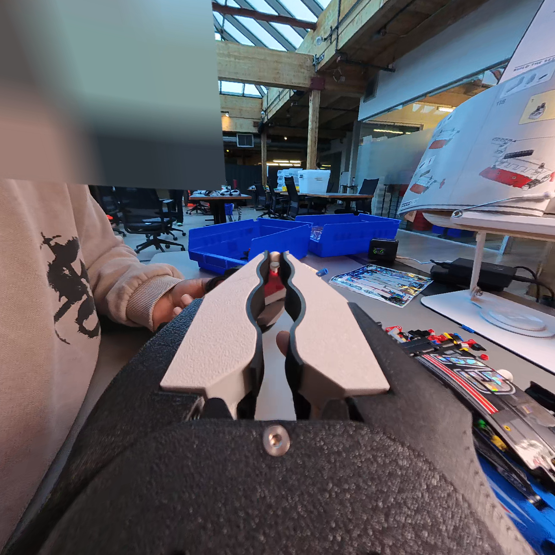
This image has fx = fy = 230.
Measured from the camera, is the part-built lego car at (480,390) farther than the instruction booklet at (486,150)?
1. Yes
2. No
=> 2
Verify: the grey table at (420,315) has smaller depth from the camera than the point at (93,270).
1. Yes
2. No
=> 2
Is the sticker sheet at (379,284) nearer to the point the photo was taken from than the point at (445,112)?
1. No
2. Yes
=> 2
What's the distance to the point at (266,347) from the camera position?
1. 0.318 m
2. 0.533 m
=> 1
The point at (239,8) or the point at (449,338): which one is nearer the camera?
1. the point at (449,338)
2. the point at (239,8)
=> 1
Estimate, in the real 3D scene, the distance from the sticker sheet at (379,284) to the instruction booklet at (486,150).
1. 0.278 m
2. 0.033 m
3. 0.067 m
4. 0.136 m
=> 1
